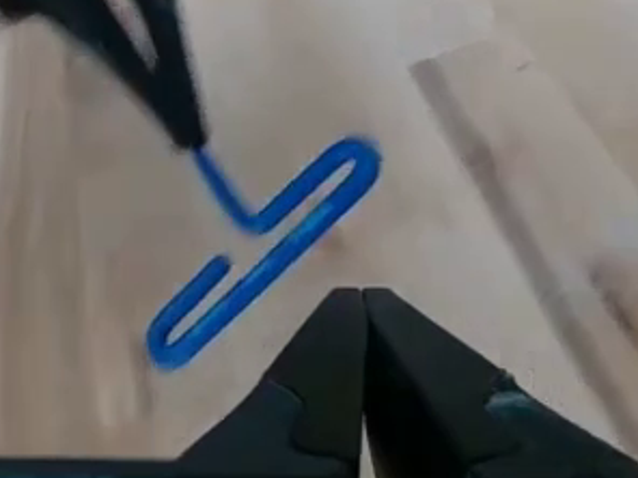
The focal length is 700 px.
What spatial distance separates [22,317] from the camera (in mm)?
236

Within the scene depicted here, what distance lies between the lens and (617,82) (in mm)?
242

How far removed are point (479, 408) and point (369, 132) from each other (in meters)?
0.19

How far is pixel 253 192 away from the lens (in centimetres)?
24.5

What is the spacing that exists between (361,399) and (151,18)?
15.2 cm

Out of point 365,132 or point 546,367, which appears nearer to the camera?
point 546,367

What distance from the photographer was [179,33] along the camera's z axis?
19.3cm

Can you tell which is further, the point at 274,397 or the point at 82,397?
the point at 82,397

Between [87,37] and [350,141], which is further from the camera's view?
[350,141]

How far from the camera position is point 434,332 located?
87 mm

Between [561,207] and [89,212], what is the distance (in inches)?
6.51

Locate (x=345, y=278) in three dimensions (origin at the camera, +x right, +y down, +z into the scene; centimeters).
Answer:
(0.8, 1.2, 22.1)

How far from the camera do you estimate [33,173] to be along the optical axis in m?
0.27

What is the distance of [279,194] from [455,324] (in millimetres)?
76

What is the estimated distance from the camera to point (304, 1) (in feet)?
0.97

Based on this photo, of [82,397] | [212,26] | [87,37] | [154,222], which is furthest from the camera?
[212,26]

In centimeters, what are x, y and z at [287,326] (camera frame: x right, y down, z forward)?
(-1.0, 2.7, 21.6)

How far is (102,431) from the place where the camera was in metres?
0.21

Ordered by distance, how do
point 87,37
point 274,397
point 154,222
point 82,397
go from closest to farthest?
point 274,397, point 87,37, point 82,397, point 154,222

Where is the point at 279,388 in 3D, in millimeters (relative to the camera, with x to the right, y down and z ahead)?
(-4, 15, 70)

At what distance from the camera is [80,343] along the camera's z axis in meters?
0.23
